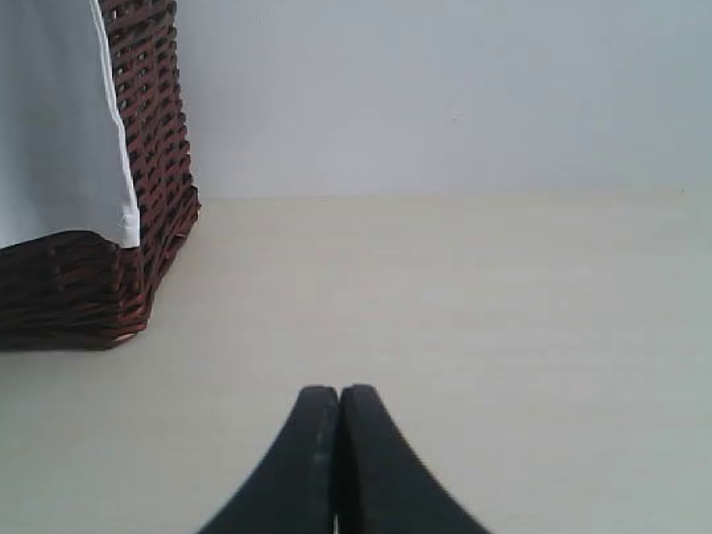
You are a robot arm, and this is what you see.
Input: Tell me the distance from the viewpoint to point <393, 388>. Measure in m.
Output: 0.414 m
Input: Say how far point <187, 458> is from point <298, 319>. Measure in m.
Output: 0.147 m
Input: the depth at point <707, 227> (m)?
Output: 0.596 m
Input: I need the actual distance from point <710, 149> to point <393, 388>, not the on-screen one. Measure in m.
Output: 0.464 m
